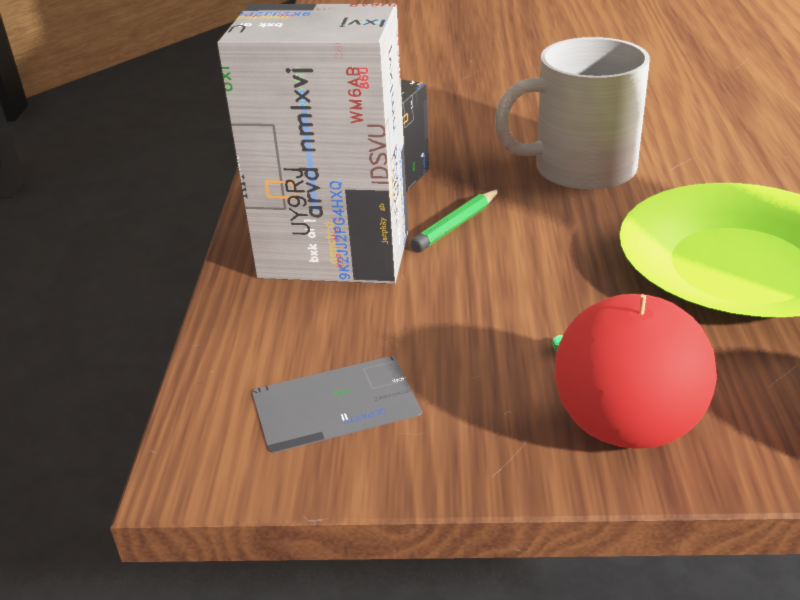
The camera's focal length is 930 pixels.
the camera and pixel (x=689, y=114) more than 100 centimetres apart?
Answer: No.
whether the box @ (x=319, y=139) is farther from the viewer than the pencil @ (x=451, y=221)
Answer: No.
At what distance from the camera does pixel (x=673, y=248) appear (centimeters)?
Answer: Approx. 62.3 centimetres.
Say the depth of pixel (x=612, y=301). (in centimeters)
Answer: Approx. 46.7 centimetres.
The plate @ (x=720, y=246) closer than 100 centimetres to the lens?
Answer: Yes.
